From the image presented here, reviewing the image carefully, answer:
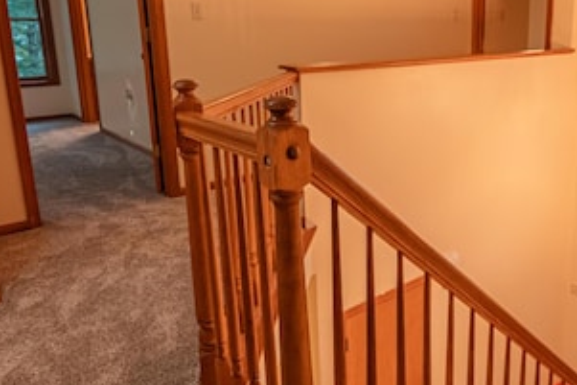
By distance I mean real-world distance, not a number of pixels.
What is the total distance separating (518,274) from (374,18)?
2.79 m

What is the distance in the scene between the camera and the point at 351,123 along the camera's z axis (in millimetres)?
3239

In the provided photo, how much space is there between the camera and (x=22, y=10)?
7.19 metres

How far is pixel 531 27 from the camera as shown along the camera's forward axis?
6.40 meters

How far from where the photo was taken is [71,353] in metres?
2.12

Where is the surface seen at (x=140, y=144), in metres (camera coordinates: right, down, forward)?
(-1.36, -0.49, 5.28)

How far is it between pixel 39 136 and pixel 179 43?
11.0 ft

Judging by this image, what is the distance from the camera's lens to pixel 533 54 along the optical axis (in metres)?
4.13

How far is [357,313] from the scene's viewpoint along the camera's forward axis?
3.83m

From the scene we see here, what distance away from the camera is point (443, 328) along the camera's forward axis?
4463 mm

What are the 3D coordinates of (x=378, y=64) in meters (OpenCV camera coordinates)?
(0.59, -0.83, 3.21)

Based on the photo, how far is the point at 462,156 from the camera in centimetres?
393

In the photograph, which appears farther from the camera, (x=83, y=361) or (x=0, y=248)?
(x=0, y=248)

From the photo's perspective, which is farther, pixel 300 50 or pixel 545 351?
pixel 300 50

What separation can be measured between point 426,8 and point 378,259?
105 inches

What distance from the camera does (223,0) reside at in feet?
12.3

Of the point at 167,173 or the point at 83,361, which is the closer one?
the point at 83,361

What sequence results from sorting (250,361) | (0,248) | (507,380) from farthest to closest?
(0,248), (507,380), (250,361)

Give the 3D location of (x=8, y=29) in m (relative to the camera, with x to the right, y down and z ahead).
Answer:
(-1.55, -0.95, 3.20)

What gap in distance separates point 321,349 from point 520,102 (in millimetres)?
2611

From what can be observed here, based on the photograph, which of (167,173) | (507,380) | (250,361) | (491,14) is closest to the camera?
(250,361)

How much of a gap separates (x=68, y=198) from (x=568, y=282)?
4.75 m

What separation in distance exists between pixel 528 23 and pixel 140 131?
4924 mm
